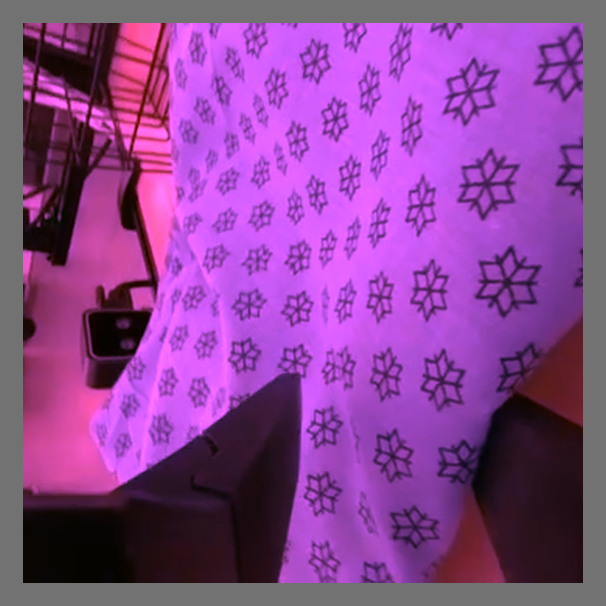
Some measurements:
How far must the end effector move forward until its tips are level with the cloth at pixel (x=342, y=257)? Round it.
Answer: about 1 in
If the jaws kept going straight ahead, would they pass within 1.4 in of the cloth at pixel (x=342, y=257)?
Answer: yes
